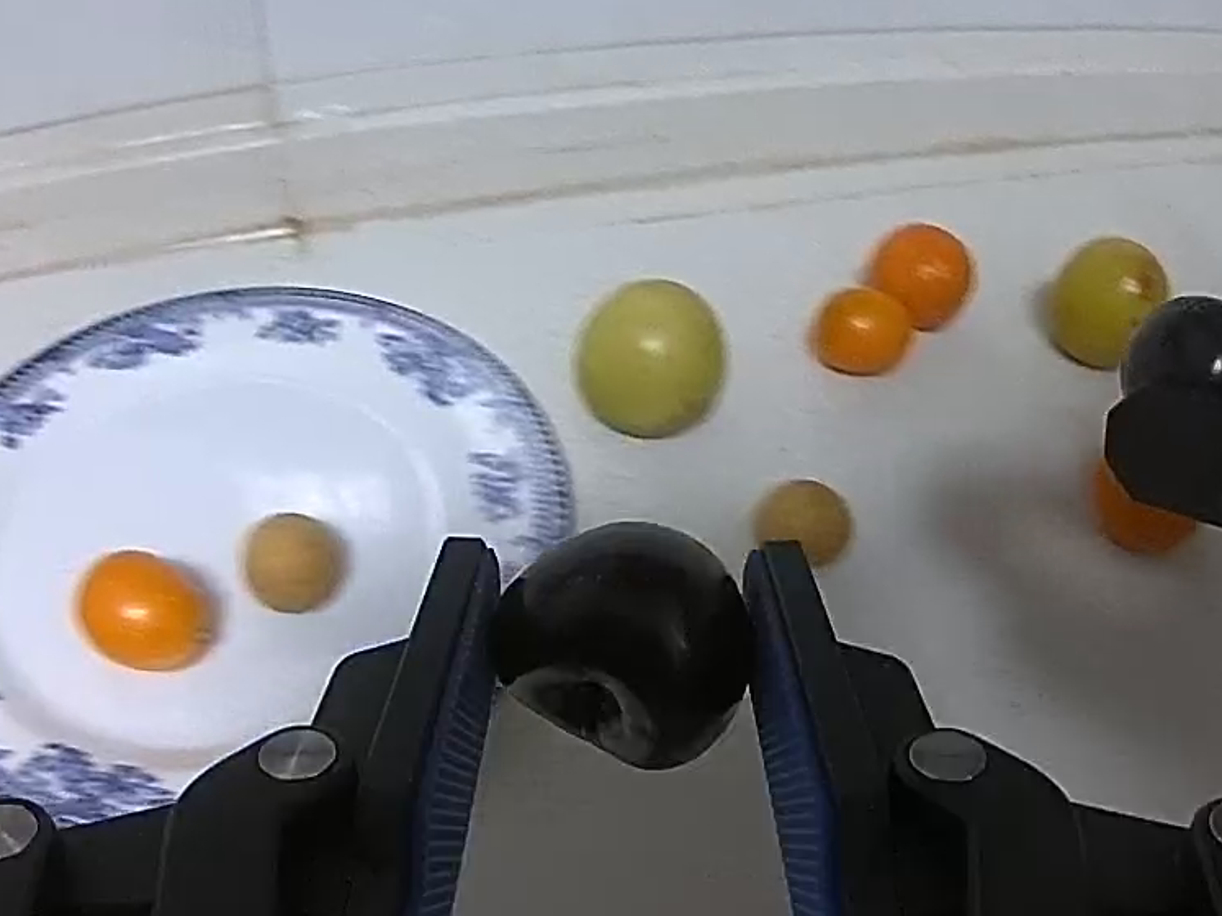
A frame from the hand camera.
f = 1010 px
Sweeping the small orange fruit at [144, 607] closer to the dark plum: fingers go on which side of the small orange fruit at [144, 607], right or left, in the camera view?

left

After a horizontal flip of the picture, would the small orange fruit at [144, 607] sit further to the left or right than the dark plum?

right

